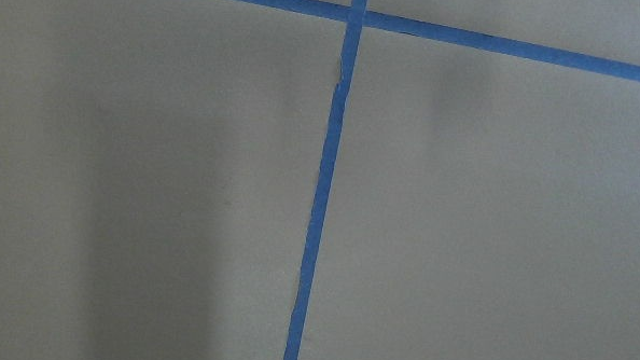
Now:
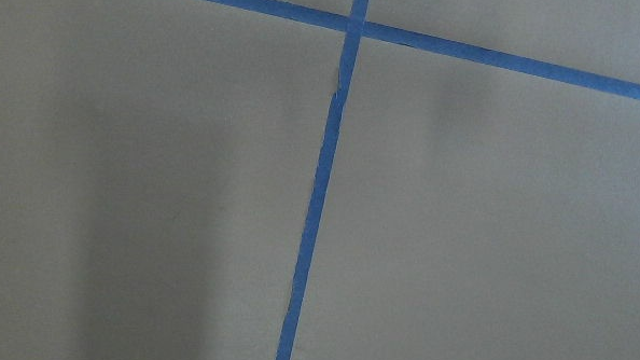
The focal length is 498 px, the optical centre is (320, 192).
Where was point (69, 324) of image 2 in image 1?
[79, 321]
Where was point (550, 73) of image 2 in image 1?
[554, 58]
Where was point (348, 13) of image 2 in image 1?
[349, 3]
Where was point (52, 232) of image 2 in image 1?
[59, 230]
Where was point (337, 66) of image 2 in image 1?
[339, 56]
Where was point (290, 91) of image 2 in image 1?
[292, 83]
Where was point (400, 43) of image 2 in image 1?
[401, 32]
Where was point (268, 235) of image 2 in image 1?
[274, 228]
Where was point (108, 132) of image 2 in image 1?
[111, 129]
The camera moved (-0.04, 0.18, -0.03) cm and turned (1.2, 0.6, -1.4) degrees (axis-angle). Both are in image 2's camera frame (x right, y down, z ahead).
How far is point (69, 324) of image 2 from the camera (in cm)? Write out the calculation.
Same point in image 1: (79, 321)
Lens distortion: small
With the camera's turn undone = (79, 321) rotated by (-1.2, -0.6, 1.4) degrees = (68, 327)
Disparity in y = 327 − 324 = 3 px, too small to triangulate
Depth by eye ≈ 34.4 cm
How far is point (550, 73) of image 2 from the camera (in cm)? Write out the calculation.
Same point in image 1: (554, 58)
Lens distortion: small
With the camera's turn undone = (554, 58) rotated by (-1.2, -0.6, 1.4) degrees = (549, 75)
Disparity in y = 75 − 73 = 2 px, too small to triangulate
Depth by eye ≈ 33.8 cm
